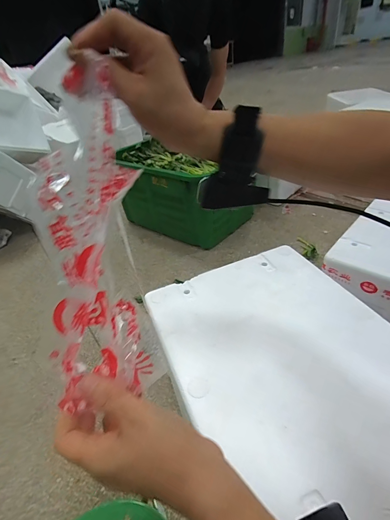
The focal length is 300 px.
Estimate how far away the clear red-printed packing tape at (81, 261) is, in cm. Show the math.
Edges: (89, 52), (134, 393)
Actual size: about 28.2 cm
Size in the image = sqrt((134 - 89)^2 + (393 - 52)^2) = 344 px
Depth = focal length * actual size / size in the image = 300 * 28.2 / 344 = 24.6 cm
